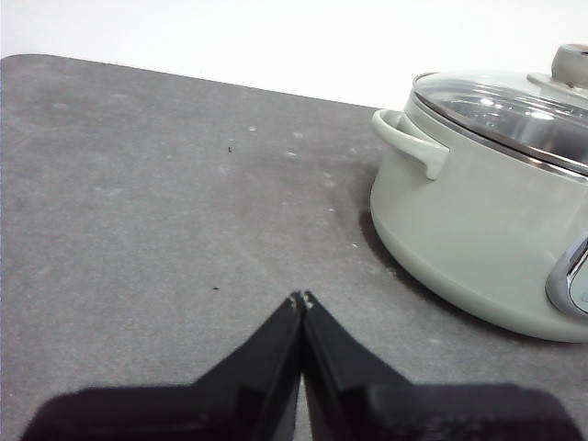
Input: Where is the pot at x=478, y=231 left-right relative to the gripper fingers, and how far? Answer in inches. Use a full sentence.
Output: To line the gripper up with the pot at x=478, y=231, it needs to move 4.7 inches right.
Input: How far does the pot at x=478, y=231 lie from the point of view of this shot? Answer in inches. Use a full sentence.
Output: The range from the camera to the pot at x=478, y=231 is 11.0 inches.
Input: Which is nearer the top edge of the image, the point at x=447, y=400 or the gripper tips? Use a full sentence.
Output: The gripper tips are nearer the top of the image than the point at x=447, y=400.
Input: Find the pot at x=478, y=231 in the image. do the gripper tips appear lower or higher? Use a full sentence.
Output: In the image, the gripper tips appear lower than the pot at x=478, y=231.
